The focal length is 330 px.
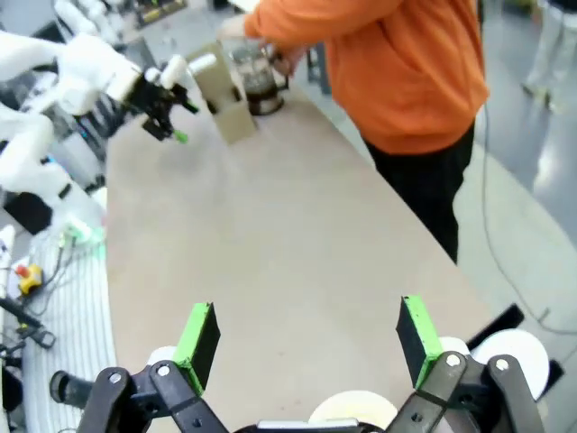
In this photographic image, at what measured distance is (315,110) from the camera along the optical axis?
0.788 meters

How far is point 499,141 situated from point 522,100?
0.593m

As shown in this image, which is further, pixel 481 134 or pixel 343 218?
pixel 481 134

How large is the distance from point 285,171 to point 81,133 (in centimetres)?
225.6

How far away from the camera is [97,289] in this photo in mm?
813

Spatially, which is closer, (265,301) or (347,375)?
(347,375)

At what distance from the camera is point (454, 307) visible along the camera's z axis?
444 millimetres

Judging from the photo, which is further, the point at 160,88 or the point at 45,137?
the point at 45,137

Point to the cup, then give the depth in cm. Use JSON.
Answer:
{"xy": [356, 410], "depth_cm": 26.1}

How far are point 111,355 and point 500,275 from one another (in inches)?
58.98

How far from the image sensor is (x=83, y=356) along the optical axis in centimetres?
68.7

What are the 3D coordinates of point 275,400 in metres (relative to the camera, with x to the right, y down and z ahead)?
(-0.019, 0.254, 0.427)

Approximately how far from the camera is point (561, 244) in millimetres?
1216

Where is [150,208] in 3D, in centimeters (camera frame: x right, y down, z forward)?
(-32.3, -3.6, 72.3)

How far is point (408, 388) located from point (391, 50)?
53.0 centimetres

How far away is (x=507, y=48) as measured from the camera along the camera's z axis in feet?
7.588

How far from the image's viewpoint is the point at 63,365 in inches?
26.72

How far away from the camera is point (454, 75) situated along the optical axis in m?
0.479
